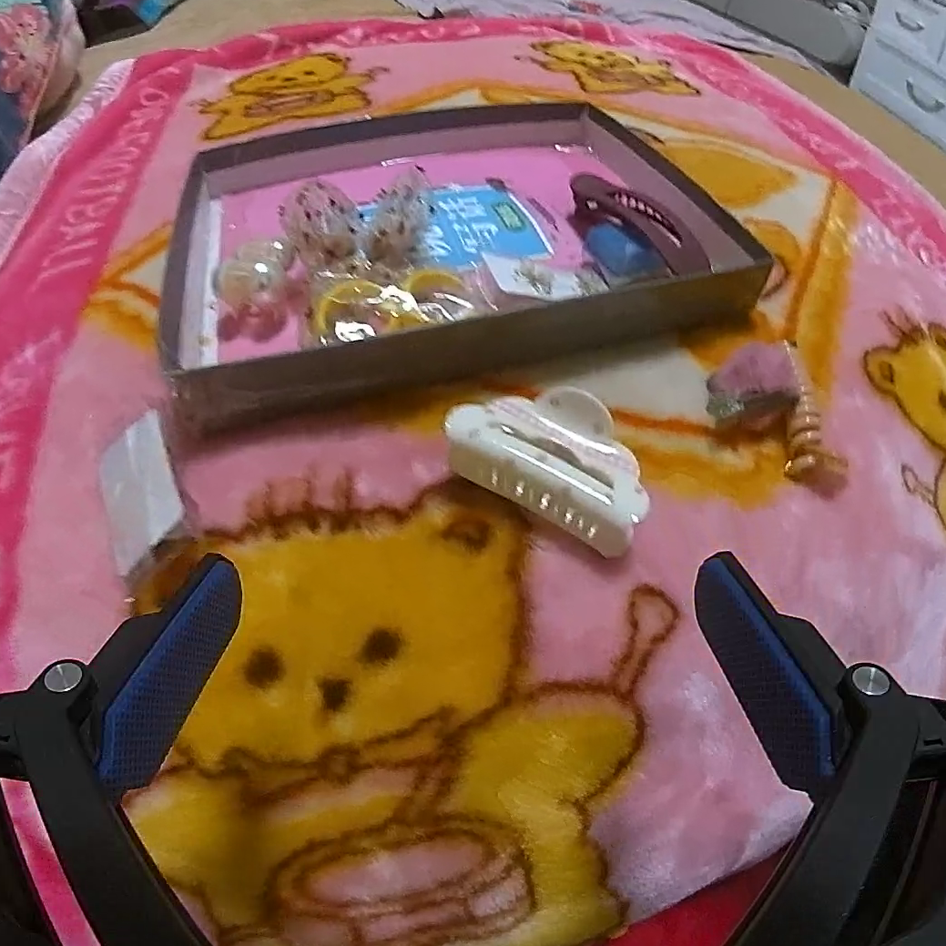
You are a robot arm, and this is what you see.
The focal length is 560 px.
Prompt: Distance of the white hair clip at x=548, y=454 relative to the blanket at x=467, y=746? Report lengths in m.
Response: 0.10

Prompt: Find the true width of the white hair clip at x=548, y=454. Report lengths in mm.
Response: 47

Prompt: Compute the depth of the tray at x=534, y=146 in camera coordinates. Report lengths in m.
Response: 0.41

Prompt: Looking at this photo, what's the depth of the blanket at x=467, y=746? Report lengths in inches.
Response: 6

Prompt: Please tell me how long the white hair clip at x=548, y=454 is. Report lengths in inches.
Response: 3

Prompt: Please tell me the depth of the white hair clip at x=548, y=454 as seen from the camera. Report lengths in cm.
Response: 19

